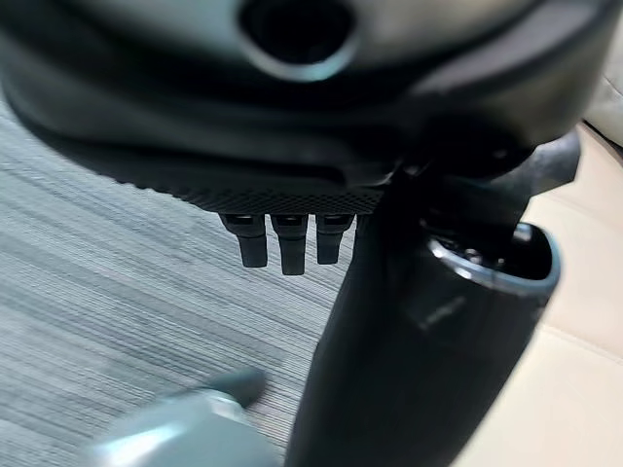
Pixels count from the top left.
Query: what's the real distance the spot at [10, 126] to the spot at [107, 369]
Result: about 503mm
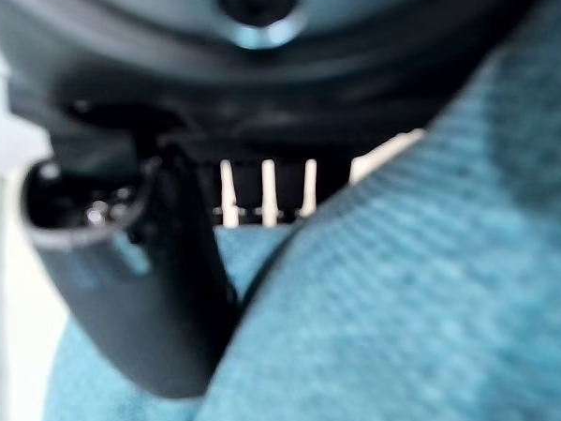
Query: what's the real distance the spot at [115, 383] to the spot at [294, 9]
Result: about 91mm
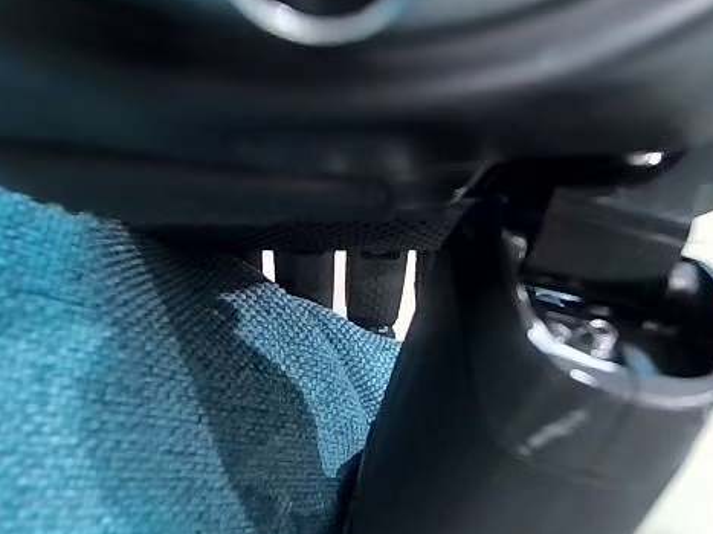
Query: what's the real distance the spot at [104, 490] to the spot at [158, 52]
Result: about 63mm
